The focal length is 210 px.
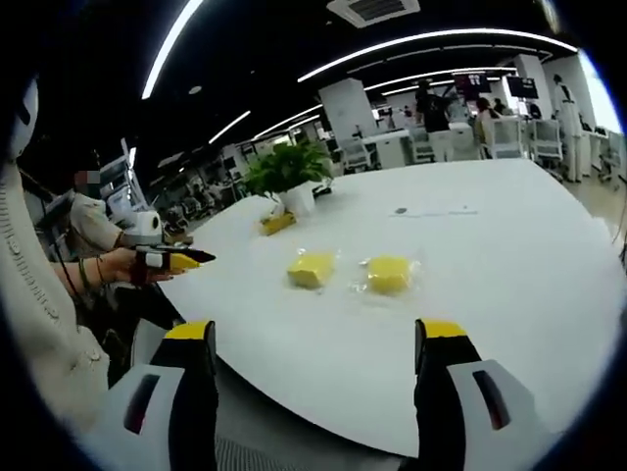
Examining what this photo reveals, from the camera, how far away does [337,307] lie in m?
0.37

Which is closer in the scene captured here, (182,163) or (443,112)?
(443,112)

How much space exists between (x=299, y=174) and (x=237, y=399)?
777 millimetres

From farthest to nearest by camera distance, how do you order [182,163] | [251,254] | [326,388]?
[182,163] > [251,254] > [326,388]

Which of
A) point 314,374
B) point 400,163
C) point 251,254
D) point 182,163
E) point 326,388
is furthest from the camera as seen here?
point 182,163

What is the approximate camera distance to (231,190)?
5401mm

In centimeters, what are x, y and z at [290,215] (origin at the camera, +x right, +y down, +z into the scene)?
(-10.0, -7.0, 84.2)

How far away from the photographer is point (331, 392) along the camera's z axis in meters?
0.22

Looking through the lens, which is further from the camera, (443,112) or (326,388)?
(443,112)

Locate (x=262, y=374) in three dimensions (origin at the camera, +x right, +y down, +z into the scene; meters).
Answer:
(-0.089, 0.239, 0.281)

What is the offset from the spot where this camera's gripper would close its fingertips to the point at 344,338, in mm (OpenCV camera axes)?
(37, 117, 177)

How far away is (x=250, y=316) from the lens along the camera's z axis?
42.6 centimetres

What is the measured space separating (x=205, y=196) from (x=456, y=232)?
19.716 ft

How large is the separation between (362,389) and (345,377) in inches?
1.33

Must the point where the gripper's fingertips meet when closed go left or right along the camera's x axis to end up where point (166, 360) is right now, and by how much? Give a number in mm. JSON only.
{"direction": "left", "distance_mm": 77}

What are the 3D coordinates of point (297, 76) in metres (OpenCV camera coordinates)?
(-0.401, -3.557, 3.723)

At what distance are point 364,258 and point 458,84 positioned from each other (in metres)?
3.48

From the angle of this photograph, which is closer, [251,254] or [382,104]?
[251,254]

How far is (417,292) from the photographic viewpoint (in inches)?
12.89

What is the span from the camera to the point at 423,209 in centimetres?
57.6

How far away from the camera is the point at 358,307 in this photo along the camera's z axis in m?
0.35

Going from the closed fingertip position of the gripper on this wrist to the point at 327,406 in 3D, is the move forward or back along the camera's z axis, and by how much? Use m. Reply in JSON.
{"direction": "forward", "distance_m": 0.076}

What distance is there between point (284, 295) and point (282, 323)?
8.6 cm

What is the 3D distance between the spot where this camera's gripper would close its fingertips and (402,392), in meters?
0.19

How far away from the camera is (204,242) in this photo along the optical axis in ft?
3.68

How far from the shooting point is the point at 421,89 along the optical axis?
6.736ft

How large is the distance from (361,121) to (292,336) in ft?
18.88
